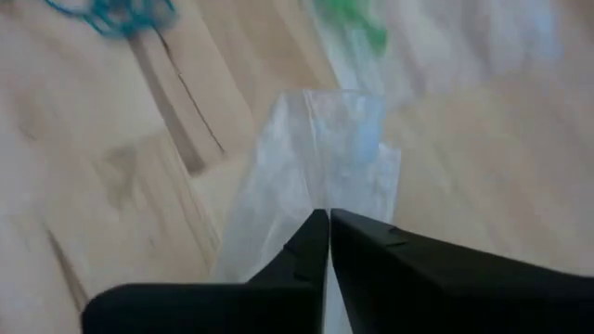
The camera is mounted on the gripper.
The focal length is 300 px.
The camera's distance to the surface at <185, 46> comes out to 6.6 inches.
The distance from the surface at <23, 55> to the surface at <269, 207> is 6.1 inches.
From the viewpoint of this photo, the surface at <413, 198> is 6.3 inches away.
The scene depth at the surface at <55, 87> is 6.2 inches.
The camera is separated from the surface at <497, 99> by 7.1 inches.
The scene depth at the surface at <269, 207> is 5.9 inches.
